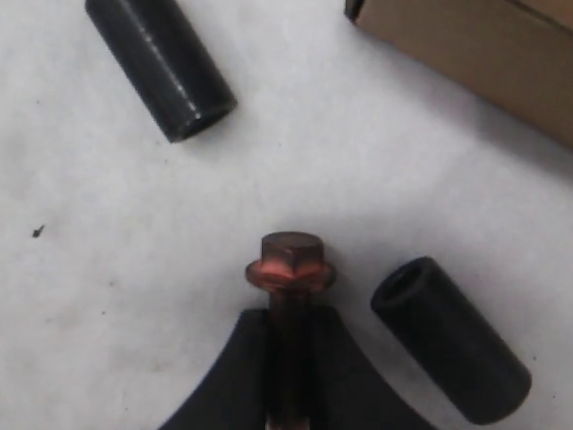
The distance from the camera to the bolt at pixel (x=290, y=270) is 9.8 cm.
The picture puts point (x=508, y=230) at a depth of 11.4 cm.
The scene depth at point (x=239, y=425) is 7.3 cm.
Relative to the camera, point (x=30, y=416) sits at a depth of 12.0 cm.
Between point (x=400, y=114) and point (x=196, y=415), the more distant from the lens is point (x=400, y=114).
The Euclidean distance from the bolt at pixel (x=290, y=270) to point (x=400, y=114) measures 4.3 cm.
